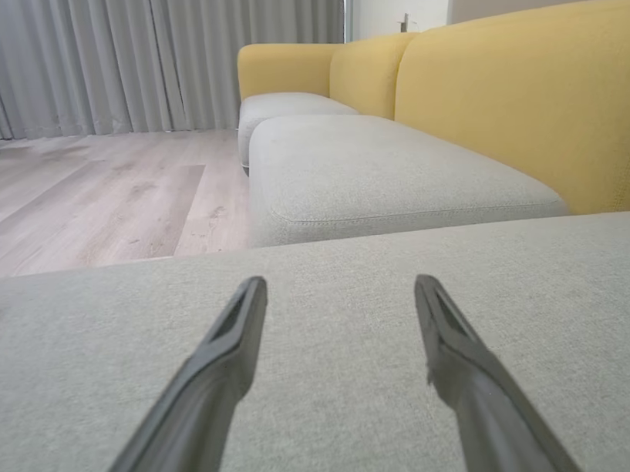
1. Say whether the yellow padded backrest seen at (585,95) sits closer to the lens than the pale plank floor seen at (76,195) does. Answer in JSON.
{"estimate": true}
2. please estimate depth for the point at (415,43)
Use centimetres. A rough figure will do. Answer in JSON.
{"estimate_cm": 142}
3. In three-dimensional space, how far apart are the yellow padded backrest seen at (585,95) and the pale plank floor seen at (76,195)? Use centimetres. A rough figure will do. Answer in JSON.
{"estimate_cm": 195}
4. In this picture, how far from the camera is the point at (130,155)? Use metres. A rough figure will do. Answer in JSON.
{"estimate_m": 2.57}
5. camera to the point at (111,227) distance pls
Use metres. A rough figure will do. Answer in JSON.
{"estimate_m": 1.44}
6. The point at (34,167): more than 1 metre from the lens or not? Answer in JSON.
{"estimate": true}
